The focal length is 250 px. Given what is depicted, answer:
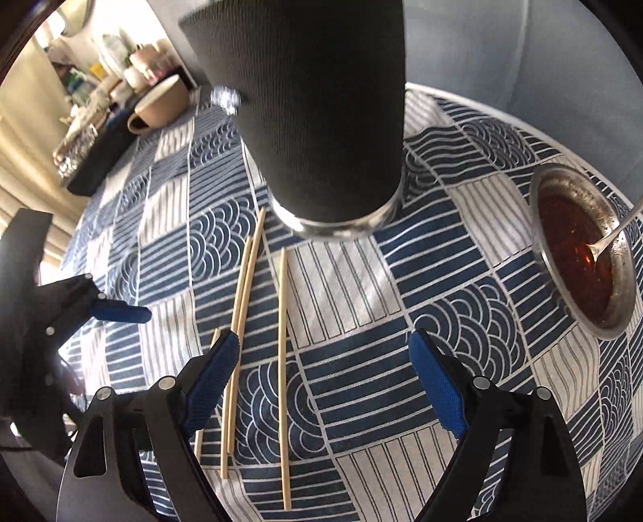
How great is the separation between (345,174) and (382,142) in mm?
27

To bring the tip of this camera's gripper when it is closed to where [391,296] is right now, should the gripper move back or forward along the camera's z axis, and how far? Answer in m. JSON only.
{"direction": "forward", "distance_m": 0.025}

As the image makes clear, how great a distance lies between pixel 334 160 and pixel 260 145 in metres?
0.039

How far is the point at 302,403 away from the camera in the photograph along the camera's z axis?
139 mm

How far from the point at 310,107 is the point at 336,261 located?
4.14 inches

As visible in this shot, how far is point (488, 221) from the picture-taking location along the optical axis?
158 millimetres

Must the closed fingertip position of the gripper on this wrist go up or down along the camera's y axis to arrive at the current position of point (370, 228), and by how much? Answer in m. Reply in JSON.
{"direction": "up", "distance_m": 0.064}

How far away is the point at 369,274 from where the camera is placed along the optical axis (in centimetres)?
16.3

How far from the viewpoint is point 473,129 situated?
194mm

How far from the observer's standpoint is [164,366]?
0.165 metres

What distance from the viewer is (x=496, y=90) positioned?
16.7 cm

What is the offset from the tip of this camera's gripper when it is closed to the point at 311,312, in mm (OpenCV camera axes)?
(-8, -7, 31)

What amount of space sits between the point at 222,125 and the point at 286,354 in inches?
11.56

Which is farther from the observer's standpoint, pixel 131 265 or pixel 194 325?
pixel 131 265

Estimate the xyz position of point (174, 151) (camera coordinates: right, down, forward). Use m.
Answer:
(-0.209, -0.164, 0.278)

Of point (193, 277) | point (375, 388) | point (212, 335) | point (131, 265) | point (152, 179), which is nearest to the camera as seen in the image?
point (375, 388)

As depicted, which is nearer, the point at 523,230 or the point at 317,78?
the point at 317,78

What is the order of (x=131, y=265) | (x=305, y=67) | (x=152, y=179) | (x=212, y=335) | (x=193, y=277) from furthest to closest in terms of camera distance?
1. (x=152, y=179)
2. (x=131, y=265)
3. (x=193, y=277)
4. (x=212, y=335)
5. (x=305, y=67)

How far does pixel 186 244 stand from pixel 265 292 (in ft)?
0.330

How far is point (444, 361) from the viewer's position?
0.083 metres

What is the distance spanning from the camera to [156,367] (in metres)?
0.166

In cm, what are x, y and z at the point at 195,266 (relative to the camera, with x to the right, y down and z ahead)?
(-10.8, 0.0, 19.4)

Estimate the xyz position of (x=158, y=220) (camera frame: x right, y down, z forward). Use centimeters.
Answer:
(-18.0, -5.1, 22.8)

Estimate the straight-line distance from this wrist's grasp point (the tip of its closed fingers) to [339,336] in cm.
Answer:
2.6

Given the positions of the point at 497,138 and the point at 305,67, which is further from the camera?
the point at 497,138

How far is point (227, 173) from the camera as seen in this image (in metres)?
0.229

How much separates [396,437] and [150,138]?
1.746ft
